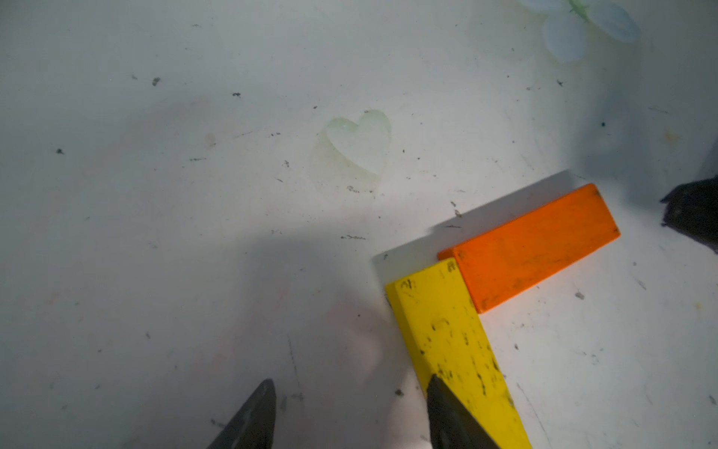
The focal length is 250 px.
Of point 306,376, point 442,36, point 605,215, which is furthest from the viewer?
point 442,36

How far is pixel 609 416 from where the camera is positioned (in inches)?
4.52

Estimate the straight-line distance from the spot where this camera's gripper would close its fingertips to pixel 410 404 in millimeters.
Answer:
26

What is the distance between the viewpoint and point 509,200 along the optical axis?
0.128 meters

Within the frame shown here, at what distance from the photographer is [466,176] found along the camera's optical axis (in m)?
0.126

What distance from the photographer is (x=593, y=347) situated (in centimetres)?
12.0

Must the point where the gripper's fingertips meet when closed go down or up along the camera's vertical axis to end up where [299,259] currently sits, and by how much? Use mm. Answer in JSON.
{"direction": "up", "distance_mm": 42}

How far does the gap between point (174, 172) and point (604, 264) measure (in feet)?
0.686

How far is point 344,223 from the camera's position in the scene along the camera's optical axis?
0.112m

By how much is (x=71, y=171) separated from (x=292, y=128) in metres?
0.087

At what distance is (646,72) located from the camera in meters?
0.164

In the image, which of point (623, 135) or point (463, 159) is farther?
point (623, 135)

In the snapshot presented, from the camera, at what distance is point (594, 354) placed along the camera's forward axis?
0.119 metres

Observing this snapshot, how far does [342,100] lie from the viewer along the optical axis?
0.123 metres

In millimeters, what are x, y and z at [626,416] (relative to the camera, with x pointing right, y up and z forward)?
(128, -77, 116)

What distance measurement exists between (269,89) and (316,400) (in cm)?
12.7

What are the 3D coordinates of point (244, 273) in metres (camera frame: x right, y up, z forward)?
(-0.044, -0.014, 0.102)

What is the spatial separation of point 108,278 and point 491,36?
0.718 feet

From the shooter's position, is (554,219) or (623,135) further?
(623,135)

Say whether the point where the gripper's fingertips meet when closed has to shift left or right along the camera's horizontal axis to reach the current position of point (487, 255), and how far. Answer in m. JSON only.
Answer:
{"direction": "right", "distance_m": 0.057}

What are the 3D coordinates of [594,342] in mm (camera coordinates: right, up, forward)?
(116, -47, 120)

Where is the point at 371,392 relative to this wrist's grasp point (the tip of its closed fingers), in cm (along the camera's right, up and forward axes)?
(0.8, -0.6, 0.3)

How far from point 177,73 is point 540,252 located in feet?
0.579

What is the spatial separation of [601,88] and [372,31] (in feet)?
0.472

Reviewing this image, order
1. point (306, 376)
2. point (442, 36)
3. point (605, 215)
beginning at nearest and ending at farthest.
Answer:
point (306, 376), point (605, 215), point (442, 36)

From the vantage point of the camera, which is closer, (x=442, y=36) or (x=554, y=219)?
(x=554, y=219)

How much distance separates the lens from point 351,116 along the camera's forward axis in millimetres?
122
